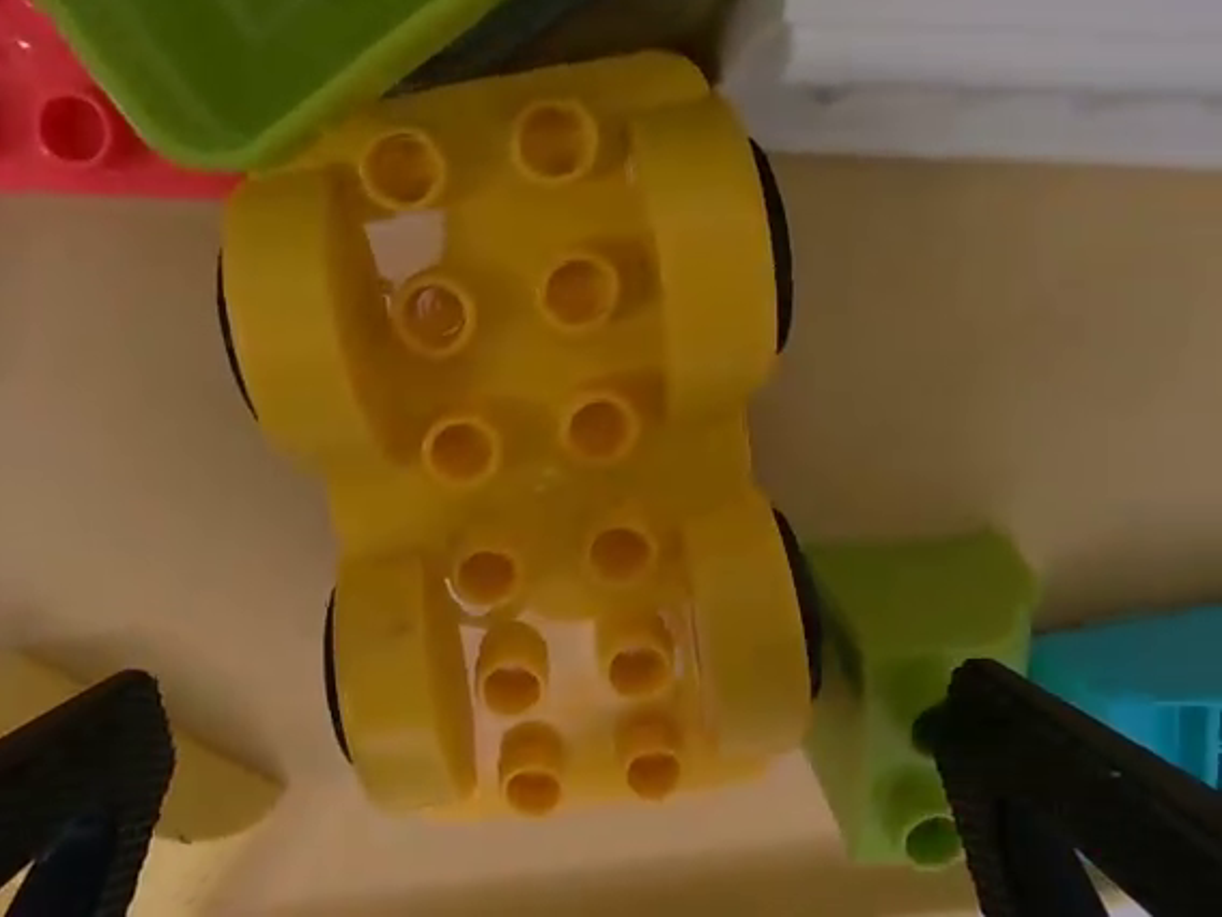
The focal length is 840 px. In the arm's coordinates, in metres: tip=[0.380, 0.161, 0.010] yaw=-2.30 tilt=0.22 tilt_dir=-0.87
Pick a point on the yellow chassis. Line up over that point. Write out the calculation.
Yellow chassis: at (547, 455)
Spot straight below the gripper: (553, 666)
Gap right in the picture ≈ -0.001 m
Gap up in the picture ≈ 0.028 m
Picture right, in the arm's axes = (cos(yaw), sin(yaw)) = (cos(-2.30), sin(-2.30)) = (-0.666, -0.746)
Picture up, in the arm's axes = (-sin(yaw), cos(yaw)) = (0.746, -0.666)
Move = gap right × picture right + gap up × picture up = -0.001 × (-0.666, -0.746) + 0.028 × (0.746, -0.666) = (0.022, -0.018) m
Goal = tip + move = (0.380, 0.161) + (0.022, -0.018) = (0.402, 0.143) m
Length of the move = √(0.022² + (-0.018)²) = 0.028 m
Lined up to begin with (within 0.02 m)? 0.028 ≥ 0.02, so no
